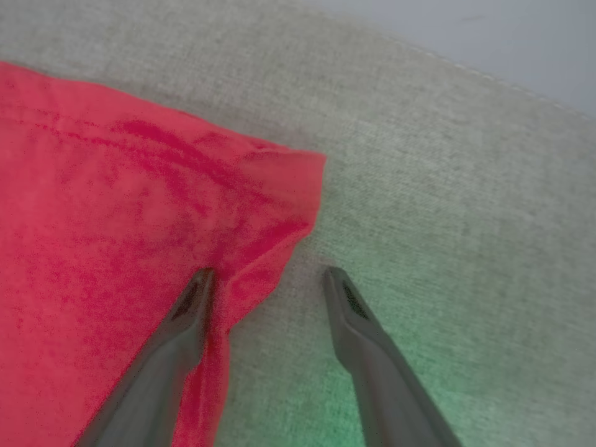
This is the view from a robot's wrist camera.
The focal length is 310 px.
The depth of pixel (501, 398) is 11.4 centimeters.
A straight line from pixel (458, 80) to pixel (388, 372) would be 11.8 centimeters long.
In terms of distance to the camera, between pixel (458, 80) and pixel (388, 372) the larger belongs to pixel (458, 80).
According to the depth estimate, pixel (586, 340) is 12.0 centimeters from the camera.
